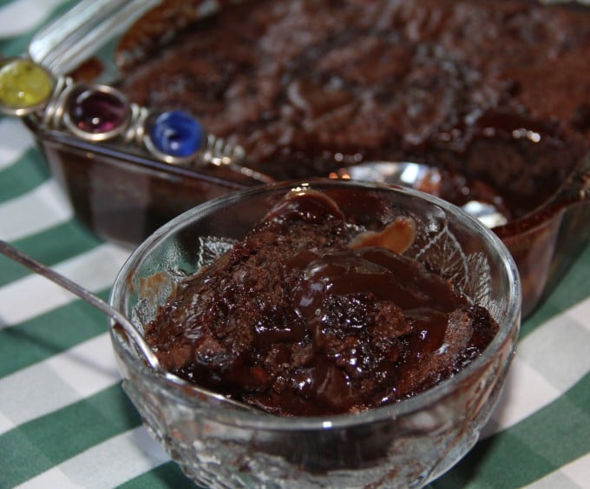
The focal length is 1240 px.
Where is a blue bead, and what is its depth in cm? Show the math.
Position in the image: (177, 134)
Edge pixels: (152, 127), (202, 141)
Size in pixels = √((202 - 152)² + (141 - 127)²) = 52 px
Real size ≈ 1.8 cm
Distance from the camera = focal length · real size / size in pixels = 1240 · 1.8 / 52 = 42.9 cm
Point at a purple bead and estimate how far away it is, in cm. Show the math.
Position in the image: (97, 111)
Edge pixels: (68, 109), (127, 114)
Size in pixels = √((127 - 68)² + (114 - 109)²) = 59 px
Real size ≈ 2.0 cm
Distance from the camera = focal length · real size / size in pixels = 1240 · 2.0 / 59 = 42.0 cm
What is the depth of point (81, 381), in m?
0.378
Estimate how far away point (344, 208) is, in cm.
34.3
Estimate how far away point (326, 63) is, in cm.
48.2
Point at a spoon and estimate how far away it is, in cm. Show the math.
Position in the image: (419, 182)
Edge pixels: (339, 168), (506, 217)
Size in pixels = √((506 - 339)² + (217 - 168)²) = 174 px
Real size ≈ 6.3 cm
Distance from the camera = focal length · real size / size in pixels = 1240 · 6.3 / 174 = 44.9 cm
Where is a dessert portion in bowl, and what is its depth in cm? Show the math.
Position in the image: (320, 315)
Edge pixels: (146, 326), (487, 310)
Size in pixels = √((487 - 146)² + (326 - 310)²) = 341 px
Real size ≈ 8.5 cm
Distance from the camera = focal length · real size / size in pixels = 1240 · 8.5 / 341 = 30.9 cm
